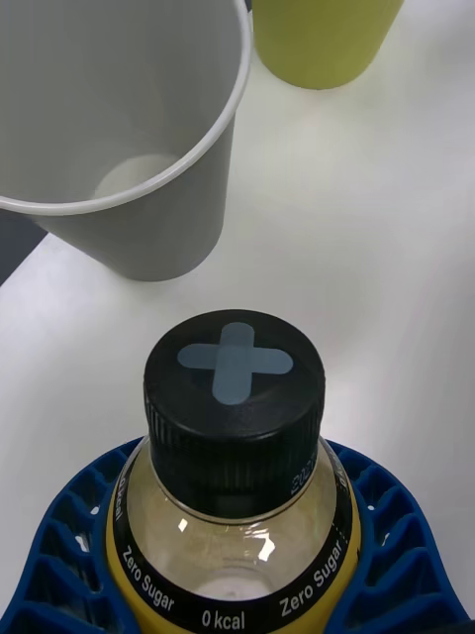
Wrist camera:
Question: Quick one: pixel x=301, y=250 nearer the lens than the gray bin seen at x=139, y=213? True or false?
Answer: False.

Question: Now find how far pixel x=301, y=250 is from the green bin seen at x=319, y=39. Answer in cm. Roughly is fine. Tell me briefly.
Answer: Roughly 22 cm in a straight line.

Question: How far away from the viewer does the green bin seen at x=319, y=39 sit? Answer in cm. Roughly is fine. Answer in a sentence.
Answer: The camera is 40 cm from the green bin seen at x=319, y=39.

